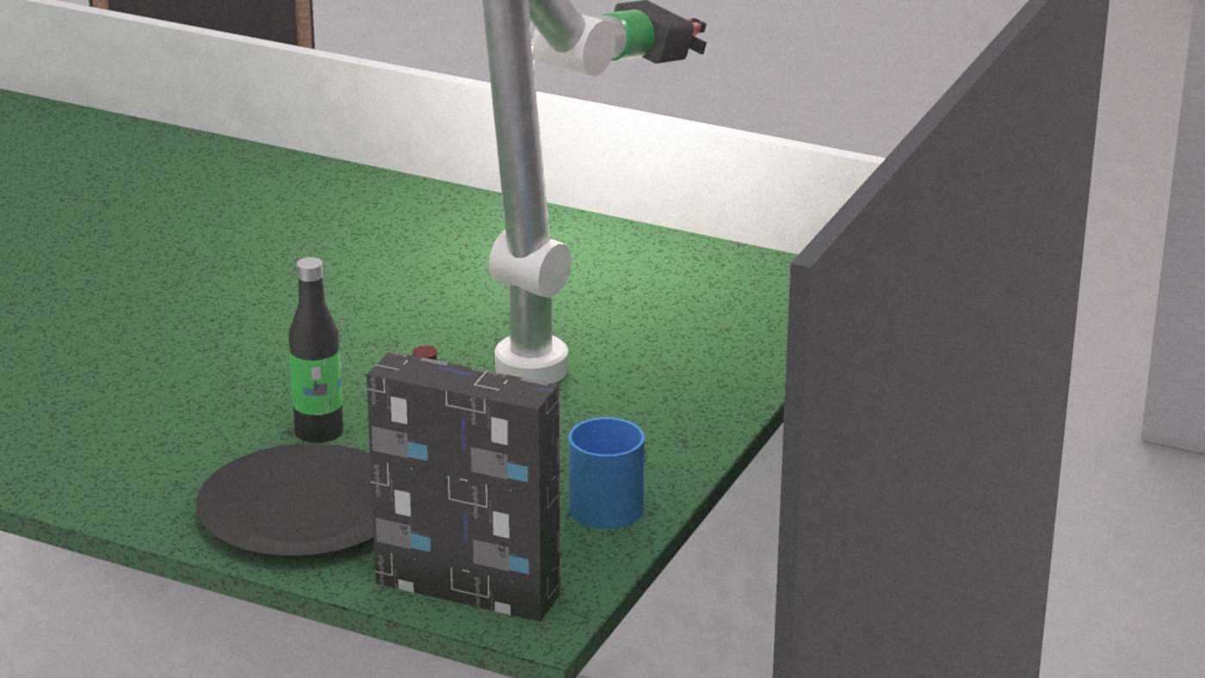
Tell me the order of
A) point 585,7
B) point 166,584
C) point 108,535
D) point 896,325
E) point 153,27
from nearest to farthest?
point 896,325
point 108,535
point 153,27
point 166,584
point 585,7

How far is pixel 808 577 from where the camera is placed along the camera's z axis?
2555 millimetres

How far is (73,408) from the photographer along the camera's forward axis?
3.198 meters

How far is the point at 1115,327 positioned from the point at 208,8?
6.221ft

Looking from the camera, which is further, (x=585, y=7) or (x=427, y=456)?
(x=585, y=7)

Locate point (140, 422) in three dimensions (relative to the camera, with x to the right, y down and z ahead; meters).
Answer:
(-0.570, 0.104, 3.167)

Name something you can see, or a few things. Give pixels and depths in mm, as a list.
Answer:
- plate (291, 500): 3003 mm
- bottle (315, 360): 3071 mm

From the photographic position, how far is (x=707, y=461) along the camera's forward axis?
3.091 meters

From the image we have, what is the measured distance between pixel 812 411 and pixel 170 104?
1787mm

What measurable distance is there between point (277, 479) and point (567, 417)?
0.376 meters

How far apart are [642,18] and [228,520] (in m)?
0.839

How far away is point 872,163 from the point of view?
346.9cm

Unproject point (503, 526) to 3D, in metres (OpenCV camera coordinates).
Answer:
(-0.106, 0.202, 2.753)

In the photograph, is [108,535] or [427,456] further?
[108,535]

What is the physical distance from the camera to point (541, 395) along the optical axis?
2.690 metres

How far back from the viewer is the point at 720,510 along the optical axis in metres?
3.837

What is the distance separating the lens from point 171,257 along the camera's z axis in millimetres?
3566

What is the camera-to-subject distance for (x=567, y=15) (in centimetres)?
310.1
